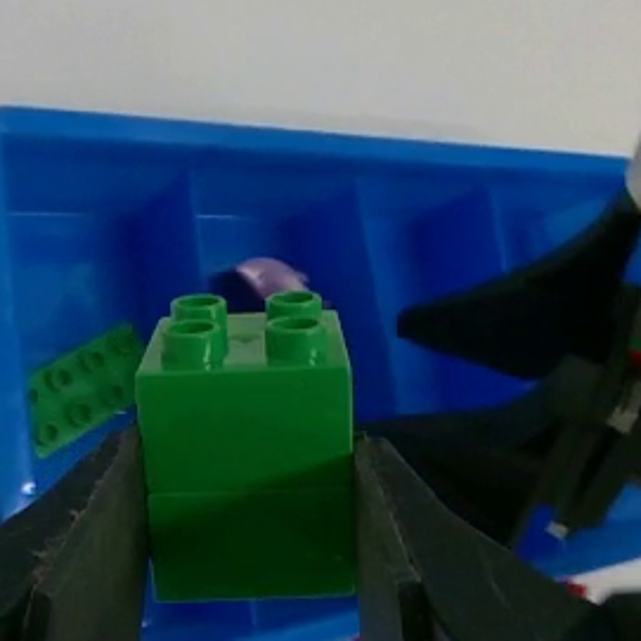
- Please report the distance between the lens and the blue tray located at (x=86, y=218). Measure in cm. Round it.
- It's roughly 40 cm from the lens.
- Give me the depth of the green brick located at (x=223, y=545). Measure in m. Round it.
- About 0.14 m.
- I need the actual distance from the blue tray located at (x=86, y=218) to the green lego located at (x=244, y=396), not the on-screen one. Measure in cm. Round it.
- 28 cm
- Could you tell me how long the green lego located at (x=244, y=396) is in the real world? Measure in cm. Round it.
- Probably 5 cm.
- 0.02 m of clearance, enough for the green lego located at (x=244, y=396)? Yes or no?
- no
